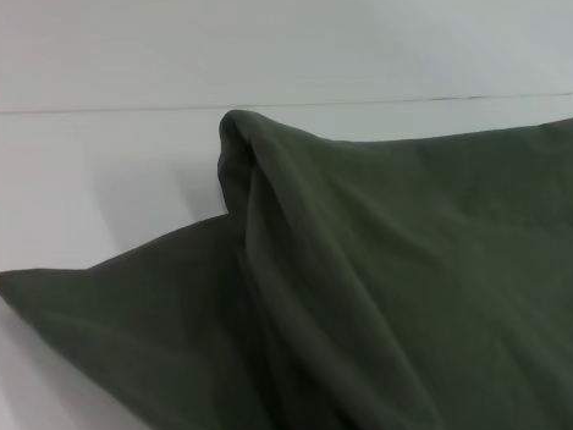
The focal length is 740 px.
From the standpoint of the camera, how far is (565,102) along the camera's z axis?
546mm

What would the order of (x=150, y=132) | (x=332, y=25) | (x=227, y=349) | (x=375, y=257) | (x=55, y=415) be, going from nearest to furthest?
(x=55, y=415)
(x=227, y=349)
(x=375, y=257)
(x=150, y=132)
(x=332, y=25)

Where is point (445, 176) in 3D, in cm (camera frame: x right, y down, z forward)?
(8.9, -2.2, 41.7)

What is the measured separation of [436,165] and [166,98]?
0.157m

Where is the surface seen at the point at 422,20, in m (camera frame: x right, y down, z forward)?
(0.110, -0.158, 0.610)

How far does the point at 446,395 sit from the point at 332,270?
0.218ft

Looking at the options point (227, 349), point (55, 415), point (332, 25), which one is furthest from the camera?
point (332, 25)

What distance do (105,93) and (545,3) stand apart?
48.7cm

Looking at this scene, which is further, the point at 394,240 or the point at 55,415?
the point at 394,240

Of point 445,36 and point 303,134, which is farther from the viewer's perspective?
point 445,36

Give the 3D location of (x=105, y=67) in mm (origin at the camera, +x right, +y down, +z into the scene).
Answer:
(-103, -84, 427)

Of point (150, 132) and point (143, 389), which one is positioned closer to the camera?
point (143, 389)

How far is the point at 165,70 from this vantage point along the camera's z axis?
0.442m

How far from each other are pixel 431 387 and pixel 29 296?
156mm

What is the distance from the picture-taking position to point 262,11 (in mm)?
545

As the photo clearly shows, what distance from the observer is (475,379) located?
0.292 metres

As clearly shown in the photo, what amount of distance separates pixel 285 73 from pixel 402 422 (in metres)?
0.272

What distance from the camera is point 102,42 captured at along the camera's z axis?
1.477 feet

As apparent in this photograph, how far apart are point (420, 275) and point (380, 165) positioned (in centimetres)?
9.3

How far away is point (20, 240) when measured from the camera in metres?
0.301

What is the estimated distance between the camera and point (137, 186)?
1.141 feet

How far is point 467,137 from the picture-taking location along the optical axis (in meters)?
0.452

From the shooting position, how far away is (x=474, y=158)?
43.3 cm
